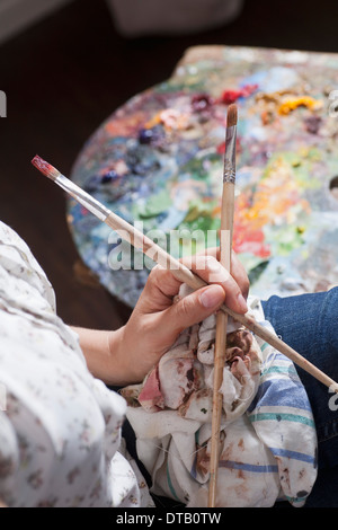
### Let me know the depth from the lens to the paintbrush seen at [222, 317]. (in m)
0.643 metres.

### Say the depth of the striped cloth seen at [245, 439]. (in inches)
25.2 inches.

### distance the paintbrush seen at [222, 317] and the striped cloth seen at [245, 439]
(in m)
0.077 metres.

